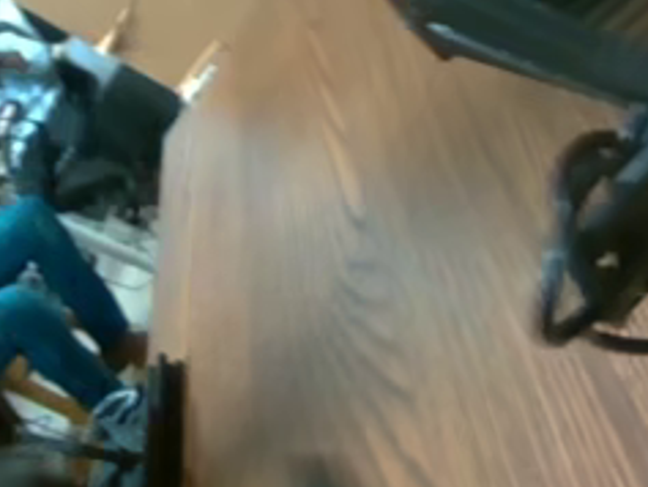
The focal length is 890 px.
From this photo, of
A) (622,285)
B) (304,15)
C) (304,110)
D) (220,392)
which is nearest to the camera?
(622,285)

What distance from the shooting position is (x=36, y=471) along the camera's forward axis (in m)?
0.468

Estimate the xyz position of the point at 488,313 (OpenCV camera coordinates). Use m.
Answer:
(0.067, 0.028, 0.391)

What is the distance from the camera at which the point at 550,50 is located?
20.9 cm

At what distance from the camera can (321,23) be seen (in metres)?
0.737

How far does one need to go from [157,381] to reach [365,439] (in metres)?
0.241

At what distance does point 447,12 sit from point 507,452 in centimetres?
19.0

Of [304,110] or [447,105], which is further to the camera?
[304,110]

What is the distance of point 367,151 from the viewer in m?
0.554

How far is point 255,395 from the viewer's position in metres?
0.530

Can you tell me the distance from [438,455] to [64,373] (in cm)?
179.4

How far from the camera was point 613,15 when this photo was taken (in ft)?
0.684

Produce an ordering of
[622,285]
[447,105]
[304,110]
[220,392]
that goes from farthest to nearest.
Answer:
[304,110] > [220,392] > [447,105] > [622,285]

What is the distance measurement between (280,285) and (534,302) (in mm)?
231

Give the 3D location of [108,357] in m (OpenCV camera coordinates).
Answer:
(-0.586, 0.306, 2.364)

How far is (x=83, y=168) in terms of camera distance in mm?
3742

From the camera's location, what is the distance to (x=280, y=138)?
27.39 inches

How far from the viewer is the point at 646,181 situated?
0.675 ft

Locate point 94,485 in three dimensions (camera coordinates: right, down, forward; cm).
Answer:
(-14.9, 15.6, 56.8)

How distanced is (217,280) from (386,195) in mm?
201

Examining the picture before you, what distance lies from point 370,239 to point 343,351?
0.218 feet

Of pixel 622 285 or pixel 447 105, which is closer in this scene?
pixel 622 285
